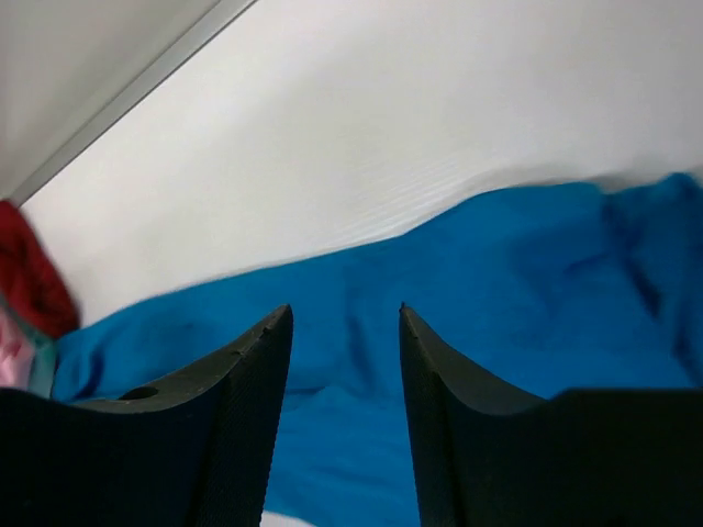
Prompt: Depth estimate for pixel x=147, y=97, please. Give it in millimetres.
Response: 405

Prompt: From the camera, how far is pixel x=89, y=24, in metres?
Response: 0.355

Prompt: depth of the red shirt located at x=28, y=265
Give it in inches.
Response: 20.8

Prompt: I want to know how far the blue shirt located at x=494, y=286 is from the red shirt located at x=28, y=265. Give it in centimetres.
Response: 56.9

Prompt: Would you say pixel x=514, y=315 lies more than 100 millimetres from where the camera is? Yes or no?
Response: yes

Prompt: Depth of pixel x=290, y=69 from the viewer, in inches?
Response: 12.2

